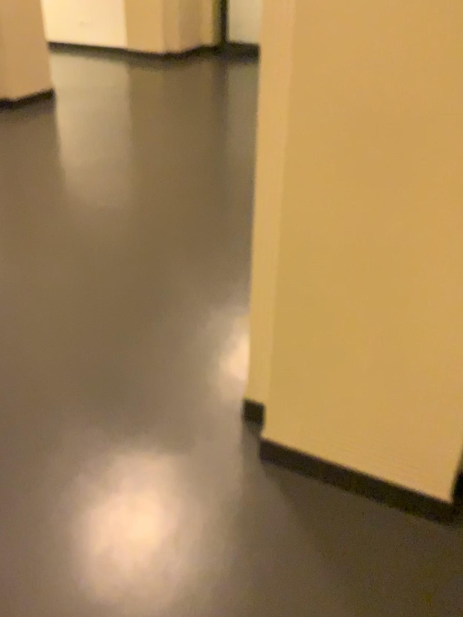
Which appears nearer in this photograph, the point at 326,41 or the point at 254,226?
the point at 326,41

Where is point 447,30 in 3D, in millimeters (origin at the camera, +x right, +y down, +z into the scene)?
(388, -500, 1078)

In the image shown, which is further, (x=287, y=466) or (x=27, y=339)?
(x=27, y=339)

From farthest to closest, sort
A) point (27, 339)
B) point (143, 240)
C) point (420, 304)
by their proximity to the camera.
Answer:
point (143, 240) → point (27, 339) → point (420, 304)

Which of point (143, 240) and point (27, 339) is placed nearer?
point (27, 339)

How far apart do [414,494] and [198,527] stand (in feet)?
1.94

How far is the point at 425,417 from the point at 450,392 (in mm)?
104

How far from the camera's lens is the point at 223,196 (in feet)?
12.4

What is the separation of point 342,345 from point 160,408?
81cm

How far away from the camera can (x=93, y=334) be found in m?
2.43

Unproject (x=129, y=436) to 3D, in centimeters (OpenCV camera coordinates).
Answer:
(-33, 41, 195)

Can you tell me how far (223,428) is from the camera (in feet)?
6.53

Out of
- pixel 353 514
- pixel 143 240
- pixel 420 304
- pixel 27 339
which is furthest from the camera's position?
pixel 143 240

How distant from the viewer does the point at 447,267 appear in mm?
1287

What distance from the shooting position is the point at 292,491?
1761 mm

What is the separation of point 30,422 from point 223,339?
81 centimetres

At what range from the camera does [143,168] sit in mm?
4196

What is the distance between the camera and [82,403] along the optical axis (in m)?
2.08

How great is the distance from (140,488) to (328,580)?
59 centimetres

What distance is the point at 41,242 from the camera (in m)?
3.15

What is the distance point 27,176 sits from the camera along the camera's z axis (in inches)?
158

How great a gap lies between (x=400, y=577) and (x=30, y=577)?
94 centimetres

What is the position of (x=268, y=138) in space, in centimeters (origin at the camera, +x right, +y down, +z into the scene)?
(9, -42, 150)
